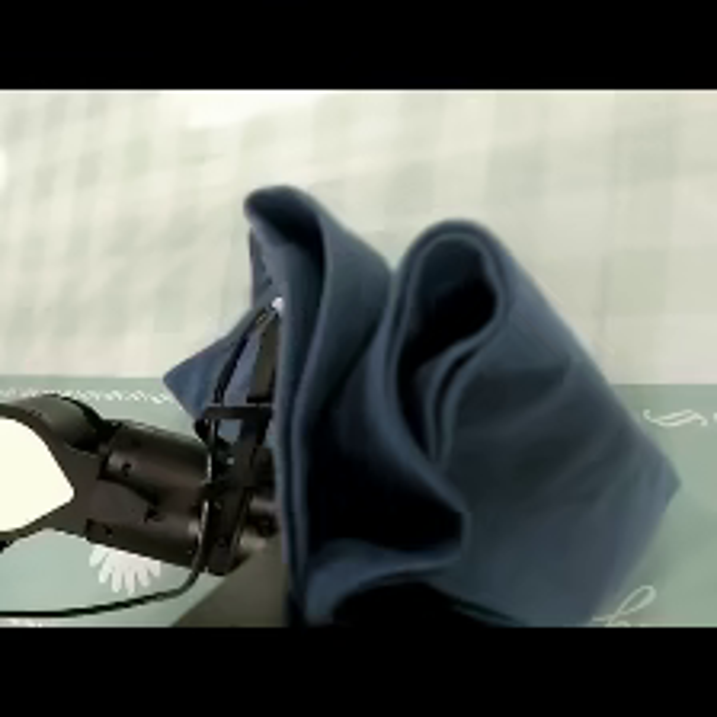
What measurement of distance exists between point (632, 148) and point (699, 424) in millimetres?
166

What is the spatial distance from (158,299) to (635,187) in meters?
0.40

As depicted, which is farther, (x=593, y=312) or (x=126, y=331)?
(x=126, y=331)

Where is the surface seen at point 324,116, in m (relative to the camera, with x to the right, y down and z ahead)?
(0.011, -0.220, 0.573)

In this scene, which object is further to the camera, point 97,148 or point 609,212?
point 97,148

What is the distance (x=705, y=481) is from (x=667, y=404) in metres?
0.04

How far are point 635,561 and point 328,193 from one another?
336 mm

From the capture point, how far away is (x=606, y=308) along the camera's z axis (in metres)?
0.43

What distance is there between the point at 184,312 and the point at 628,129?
37.1 cm

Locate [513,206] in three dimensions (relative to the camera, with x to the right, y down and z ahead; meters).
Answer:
(0.129, -0.123, 0.470)

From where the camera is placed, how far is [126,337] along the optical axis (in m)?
0.68

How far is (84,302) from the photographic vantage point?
72.5cm

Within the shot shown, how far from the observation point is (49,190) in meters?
0.79

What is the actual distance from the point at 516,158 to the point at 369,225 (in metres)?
0.11

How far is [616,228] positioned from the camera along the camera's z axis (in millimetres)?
430

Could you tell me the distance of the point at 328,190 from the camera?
1.842ft

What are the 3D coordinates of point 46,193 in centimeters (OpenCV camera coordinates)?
(-28.5, -22.1, 79.1)

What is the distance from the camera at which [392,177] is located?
528 mm

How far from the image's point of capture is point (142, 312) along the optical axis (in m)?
0.67

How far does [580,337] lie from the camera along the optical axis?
17.07 inches
